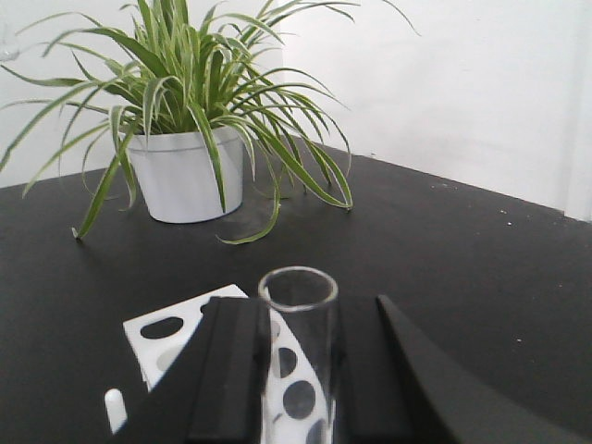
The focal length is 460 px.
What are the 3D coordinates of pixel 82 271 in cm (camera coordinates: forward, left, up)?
(52.2, 24.3, -7.3)

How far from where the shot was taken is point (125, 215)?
683 mm

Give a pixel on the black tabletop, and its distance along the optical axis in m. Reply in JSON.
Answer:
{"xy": [443, 250], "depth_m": 0.514}

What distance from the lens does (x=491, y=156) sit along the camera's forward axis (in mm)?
666

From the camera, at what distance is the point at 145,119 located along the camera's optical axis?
0.434 m

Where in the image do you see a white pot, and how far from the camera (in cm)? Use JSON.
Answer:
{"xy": [185, 176], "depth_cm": 60.9}

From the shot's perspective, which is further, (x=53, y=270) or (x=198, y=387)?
(x=53, y=270)

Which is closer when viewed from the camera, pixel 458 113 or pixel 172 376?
pixel 172 376

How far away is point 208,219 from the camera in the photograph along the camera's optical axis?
0.646 m

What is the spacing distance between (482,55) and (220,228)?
43.4 centimetres

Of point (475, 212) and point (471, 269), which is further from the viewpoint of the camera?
point (475, 212)

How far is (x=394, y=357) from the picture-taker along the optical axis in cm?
8.9

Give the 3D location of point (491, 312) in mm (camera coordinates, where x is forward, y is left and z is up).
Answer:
(401, -170, -91)

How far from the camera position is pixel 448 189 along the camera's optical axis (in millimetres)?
698

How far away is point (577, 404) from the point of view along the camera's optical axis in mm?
301

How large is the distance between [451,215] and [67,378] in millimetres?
471

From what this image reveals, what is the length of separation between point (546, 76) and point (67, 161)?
0.851m

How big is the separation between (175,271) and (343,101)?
0.569 m

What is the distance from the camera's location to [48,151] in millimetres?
902
